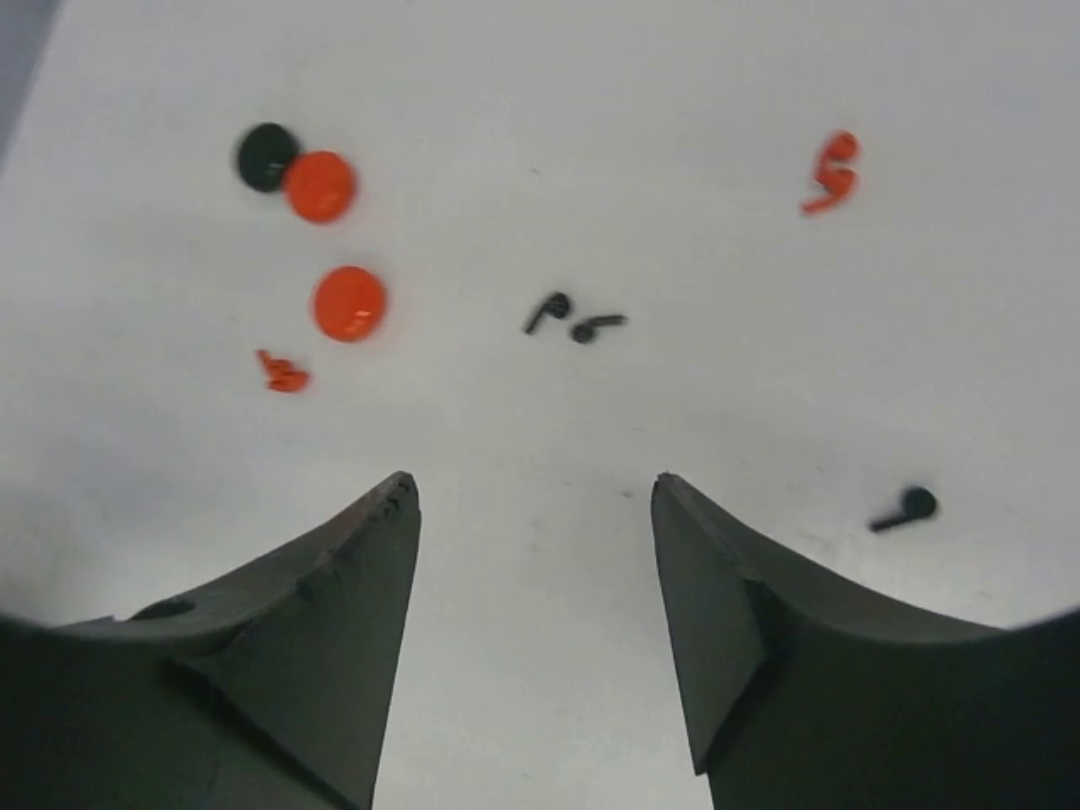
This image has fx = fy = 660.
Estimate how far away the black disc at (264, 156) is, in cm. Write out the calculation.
True size ≈ 4.7 cm
Opposite edges: (248, 186), (281, 127)
Apparent size = √((281 - 248)² + (186 - 127)²) = 68 px
Depth = focal length × true size / apparent size = 660 × 4.7 / 68 = 45.6 cm
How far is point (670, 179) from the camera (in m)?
0.386
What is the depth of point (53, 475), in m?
0.487
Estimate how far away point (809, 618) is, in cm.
7.0
